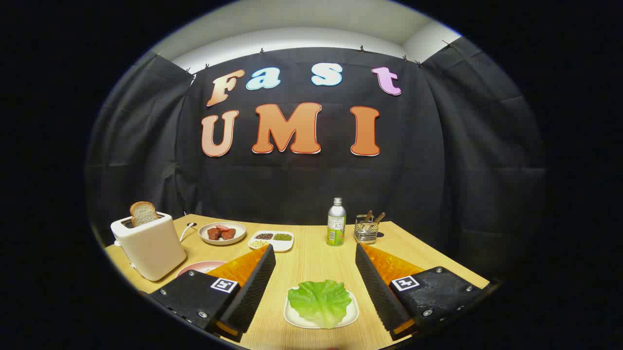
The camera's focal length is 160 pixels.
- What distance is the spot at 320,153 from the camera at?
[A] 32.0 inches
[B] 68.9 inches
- [A]
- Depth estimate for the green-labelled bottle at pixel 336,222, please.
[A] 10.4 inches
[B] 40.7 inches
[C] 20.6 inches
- [C]
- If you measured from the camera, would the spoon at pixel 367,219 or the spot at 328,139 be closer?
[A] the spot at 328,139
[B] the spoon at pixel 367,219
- [B]
